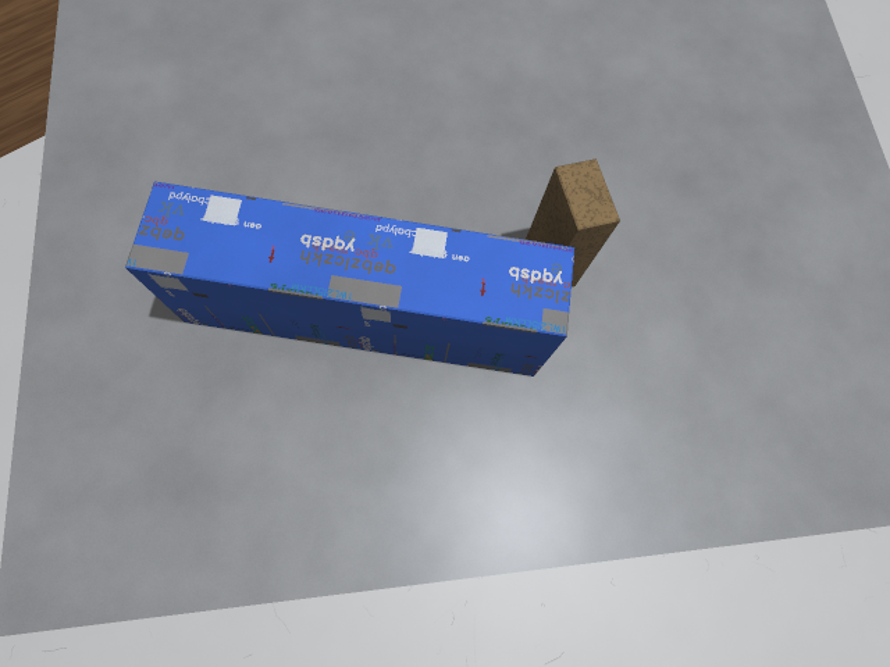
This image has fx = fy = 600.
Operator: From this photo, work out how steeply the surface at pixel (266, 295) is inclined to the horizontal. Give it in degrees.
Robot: Roughly 89°
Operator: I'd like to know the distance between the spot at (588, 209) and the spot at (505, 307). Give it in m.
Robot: Roughly 0.065m
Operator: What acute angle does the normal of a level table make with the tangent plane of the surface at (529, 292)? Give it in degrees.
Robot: Roughly 90°
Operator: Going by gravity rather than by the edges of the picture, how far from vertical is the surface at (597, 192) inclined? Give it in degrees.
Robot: Roughly 90°
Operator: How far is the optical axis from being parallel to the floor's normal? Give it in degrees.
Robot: Roughly 18°
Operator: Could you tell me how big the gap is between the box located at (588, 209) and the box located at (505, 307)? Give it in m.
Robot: Roughly 0.006m
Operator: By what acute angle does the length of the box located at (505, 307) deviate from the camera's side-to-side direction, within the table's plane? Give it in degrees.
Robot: Roughly 8°
